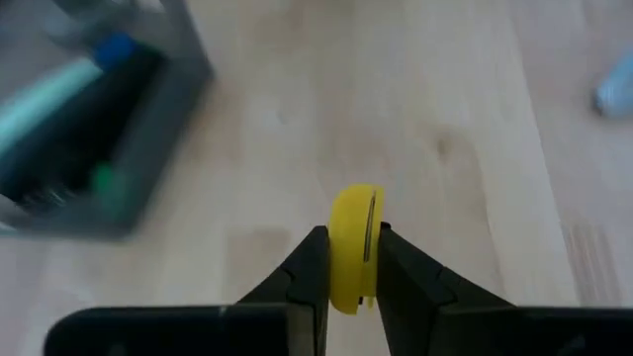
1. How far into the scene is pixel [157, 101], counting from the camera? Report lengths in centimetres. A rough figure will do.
The depth of pixel [157, 101] is 23 centimetres.
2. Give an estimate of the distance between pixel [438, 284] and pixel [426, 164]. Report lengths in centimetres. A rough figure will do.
Going straight from pixel [438, 284] to pixel [426, 164] covers 18 centimetres.
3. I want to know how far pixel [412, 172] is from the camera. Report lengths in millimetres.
From the lens, pixel [412, 172] is about 238 millimetres away.
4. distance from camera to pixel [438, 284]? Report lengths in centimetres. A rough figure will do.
From the lens, pixel [438, 284] is about 7 centimetres away.
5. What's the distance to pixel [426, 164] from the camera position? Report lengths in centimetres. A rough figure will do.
The range from the camera to pixel [426, 164] is 24 centimetres.
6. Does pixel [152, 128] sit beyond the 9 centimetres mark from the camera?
yes
